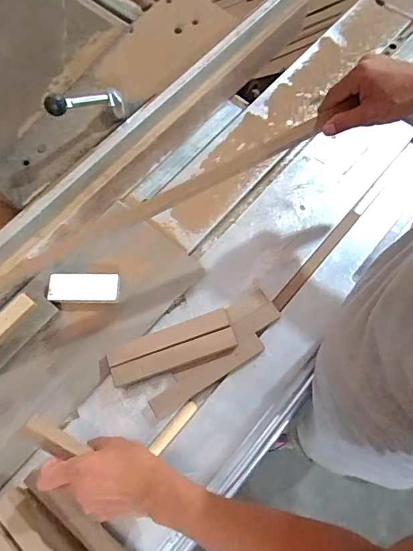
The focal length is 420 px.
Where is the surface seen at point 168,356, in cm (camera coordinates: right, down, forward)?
(-5.2, 11.0, 56.6)

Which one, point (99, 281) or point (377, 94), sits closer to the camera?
point (377, 94)

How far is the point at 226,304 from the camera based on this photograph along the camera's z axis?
60.8 centimetres

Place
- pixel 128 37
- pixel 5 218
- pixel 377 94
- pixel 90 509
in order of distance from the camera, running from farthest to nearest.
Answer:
pixel 128 37
pixel 5 218
pixel 377 94
pixel 90 509

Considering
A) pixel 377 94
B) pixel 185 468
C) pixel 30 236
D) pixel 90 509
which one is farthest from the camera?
pixel 30 236

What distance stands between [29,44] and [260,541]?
2.884 feet

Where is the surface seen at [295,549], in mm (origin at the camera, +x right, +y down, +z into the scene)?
(79, 241, 358)

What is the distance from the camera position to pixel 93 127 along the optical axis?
2.215 feet

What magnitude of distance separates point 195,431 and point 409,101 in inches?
18.99

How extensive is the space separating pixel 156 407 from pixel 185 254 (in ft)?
0.752

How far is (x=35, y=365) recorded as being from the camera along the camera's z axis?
57.9 cm

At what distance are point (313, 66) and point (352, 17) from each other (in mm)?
144

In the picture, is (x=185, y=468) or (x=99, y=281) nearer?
(x=185, y=468)

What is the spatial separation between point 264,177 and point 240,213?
0.246 feet

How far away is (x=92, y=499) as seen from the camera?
0.427 meters

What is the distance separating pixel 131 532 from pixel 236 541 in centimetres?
21.2

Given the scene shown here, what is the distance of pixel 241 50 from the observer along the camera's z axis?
704 millimetres

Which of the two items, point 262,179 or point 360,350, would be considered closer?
point 360,350

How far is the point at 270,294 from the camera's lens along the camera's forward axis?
0.618m

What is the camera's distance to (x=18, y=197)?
2.053 feet

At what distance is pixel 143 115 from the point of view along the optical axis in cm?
63.8

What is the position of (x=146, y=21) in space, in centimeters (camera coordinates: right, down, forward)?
(-10.8, -45.2, 75.7)

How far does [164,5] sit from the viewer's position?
2.507 feet
